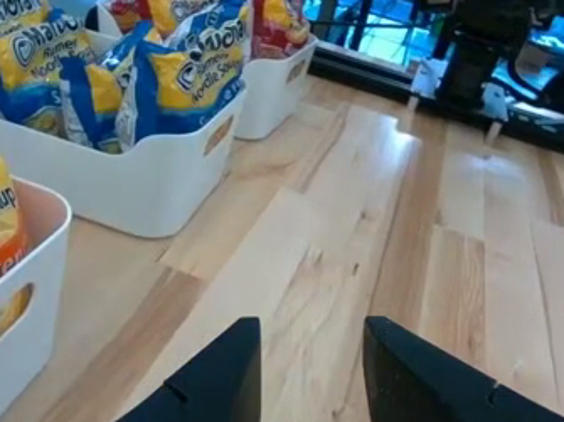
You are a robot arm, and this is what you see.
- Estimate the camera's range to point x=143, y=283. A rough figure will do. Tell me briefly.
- Point x=143, y=283 is at a depth of 13 in.
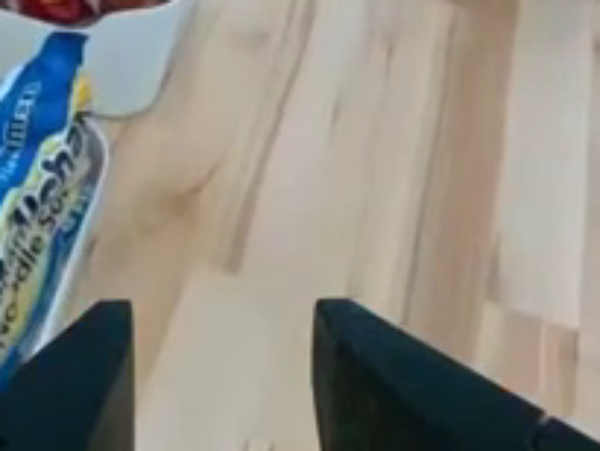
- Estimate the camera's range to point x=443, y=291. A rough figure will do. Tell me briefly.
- Point x=443, y=291 is at a depth of 18 in.
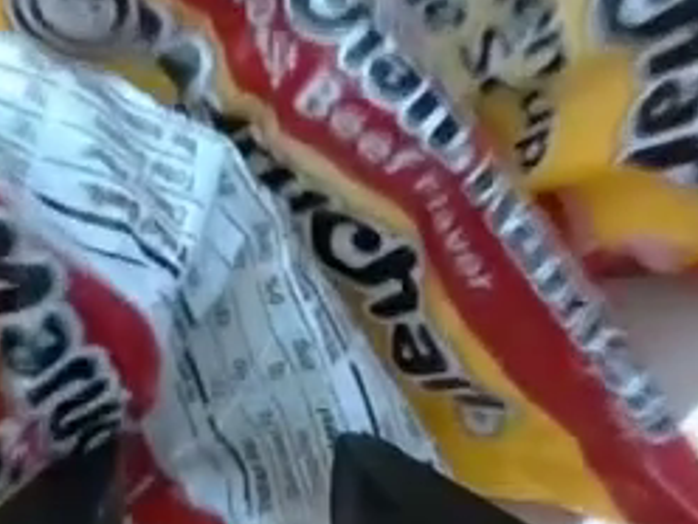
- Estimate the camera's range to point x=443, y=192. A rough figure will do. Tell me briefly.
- Point x=443, y=192 is at a depth of 5 in.
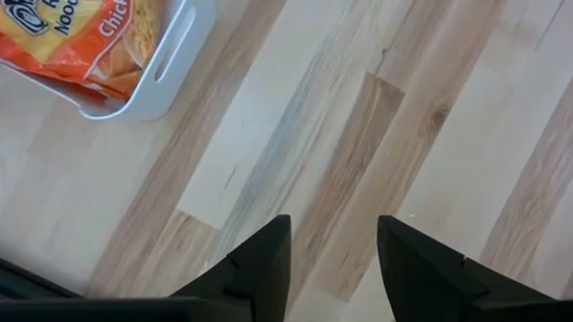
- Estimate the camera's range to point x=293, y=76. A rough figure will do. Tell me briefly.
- Point x=293, y=76 is at a depth of 12 in.
